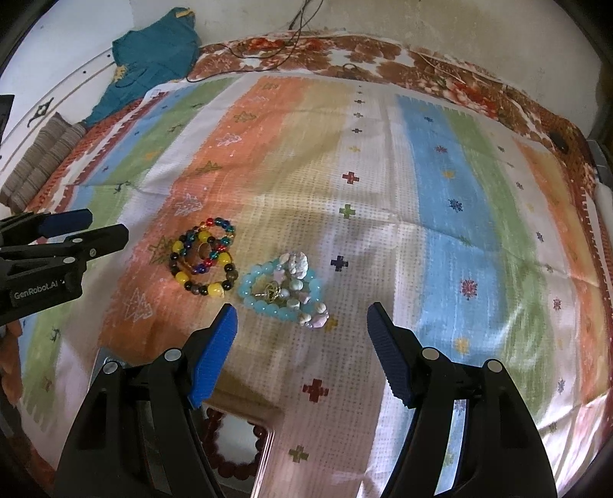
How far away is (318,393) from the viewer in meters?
0.160

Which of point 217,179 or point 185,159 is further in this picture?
point 185,159

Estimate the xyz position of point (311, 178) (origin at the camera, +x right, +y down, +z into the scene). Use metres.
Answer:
(0.006, -0.084, 0.267)

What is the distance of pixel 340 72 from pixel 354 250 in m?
0.520

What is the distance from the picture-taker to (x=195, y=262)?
0.223 m

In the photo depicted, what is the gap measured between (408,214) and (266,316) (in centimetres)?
18.3

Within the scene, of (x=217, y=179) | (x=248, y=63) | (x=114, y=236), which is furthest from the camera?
(x=248, y=63)

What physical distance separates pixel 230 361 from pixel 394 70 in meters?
0.728

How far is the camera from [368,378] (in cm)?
16.2

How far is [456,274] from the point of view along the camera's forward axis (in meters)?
0.204

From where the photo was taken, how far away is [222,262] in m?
0.222

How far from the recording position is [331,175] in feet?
0.884

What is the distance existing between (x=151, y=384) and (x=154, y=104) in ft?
2.275

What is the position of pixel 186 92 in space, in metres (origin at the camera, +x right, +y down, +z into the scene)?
(-0.315, -0.416, 0.455)

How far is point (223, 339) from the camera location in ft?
0.306

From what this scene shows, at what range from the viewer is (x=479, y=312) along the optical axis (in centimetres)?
18.6

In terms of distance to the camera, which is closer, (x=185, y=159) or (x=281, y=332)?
(x=281, y=332)
